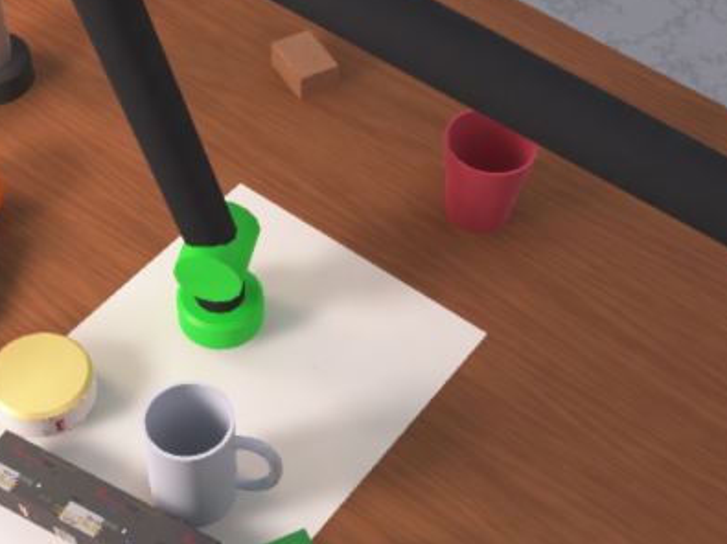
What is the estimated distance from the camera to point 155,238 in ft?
3.650

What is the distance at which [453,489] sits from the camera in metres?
0.967

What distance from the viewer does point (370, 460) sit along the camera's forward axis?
0.979 meters

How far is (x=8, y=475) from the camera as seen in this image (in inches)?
35.72

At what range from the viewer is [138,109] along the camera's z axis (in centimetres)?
84.8

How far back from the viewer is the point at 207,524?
3.056 feet

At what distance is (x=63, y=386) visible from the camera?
3.161 ft

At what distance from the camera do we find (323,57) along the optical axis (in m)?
1.236

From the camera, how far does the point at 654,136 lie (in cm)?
65.8
